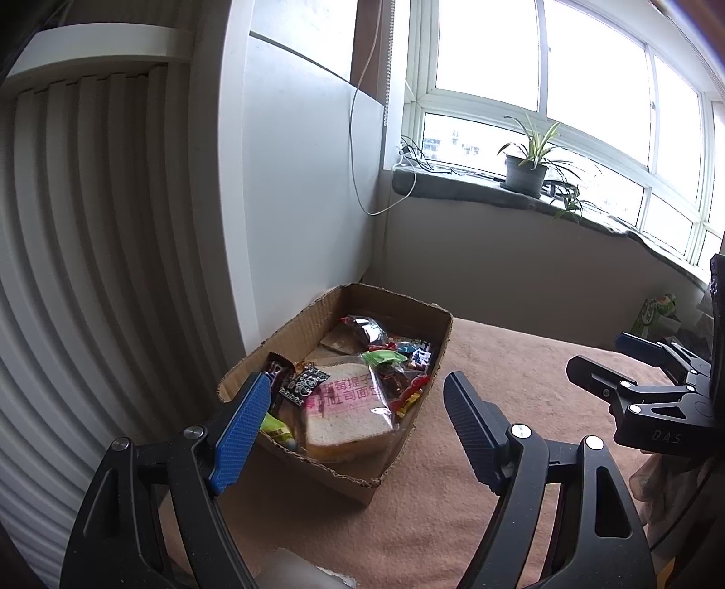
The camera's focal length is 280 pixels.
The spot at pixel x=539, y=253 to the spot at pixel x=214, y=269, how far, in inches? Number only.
34.0
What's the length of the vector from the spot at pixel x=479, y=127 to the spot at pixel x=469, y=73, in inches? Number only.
13.3
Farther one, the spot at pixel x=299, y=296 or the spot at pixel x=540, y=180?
spot at pixel x=540, y=180
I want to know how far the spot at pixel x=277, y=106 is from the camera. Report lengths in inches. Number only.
9.9
